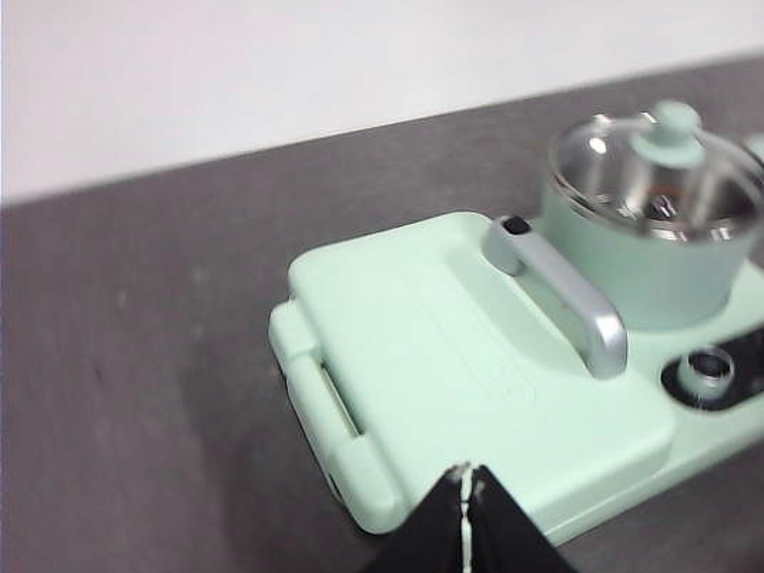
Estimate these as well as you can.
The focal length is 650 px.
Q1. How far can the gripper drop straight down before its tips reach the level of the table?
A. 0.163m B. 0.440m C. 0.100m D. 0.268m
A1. D

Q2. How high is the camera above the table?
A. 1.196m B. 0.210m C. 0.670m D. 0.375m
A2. D

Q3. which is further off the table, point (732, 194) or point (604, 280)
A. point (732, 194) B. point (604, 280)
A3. A

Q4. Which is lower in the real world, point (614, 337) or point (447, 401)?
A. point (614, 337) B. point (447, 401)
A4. B

